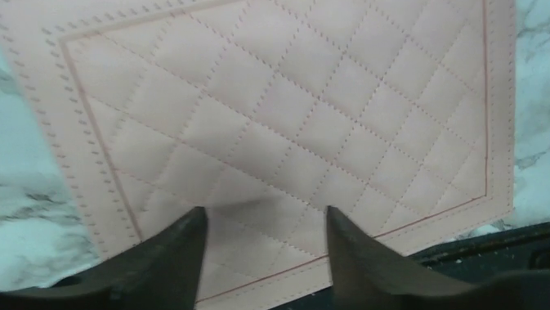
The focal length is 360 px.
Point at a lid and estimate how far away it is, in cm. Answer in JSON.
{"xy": [292, 92], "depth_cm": 15.8}
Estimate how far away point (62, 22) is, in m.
0.127
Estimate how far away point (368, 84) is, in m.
0.167
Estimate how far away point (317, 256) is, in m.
0.188
